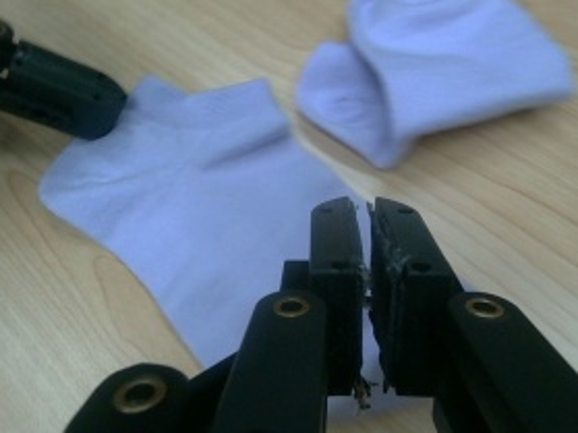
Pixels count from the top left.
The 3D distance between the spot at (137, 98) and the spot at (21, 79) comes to 0.045 meters.
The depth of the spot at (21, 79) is 0.163 meters.
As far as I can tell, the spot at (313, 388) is 0.055 meters from the camera.
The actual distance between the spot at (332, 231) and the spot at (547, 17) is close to 0.199 meters.
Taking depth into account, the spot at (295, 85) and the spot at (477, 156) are 0.085 meters apart.
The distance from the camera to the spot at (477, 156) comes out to 0.181 meters.
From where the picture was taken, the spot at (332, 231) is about 0.091 meters away.
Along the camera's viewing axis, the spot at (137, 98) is 0.197 meters out.
